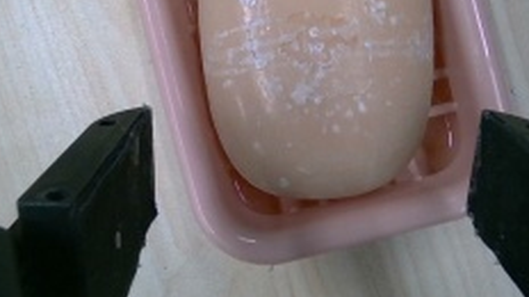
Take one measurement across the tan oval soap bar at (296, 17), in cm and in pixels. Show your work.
Actual size ~ 5.6 cm
Edges: (199, 17), (429, 17)
Apparent size = 429 - 199 = 230 px
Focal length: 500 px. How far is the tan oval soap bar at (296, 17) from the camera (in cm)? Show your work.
Depth = focal length * actual size / apparent size = 500 * 5.6 / 230 = 12.2 cm
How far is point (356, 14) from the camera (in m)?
0.114
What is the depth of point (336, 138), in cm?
11.6
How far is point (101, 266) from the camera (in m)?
0.072
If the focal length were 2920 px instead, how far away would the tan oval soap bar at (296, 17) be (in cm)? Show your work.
Depth = focal length * actual size / apparent size = 2920 * 5.6 / 230 = 71.1 cm
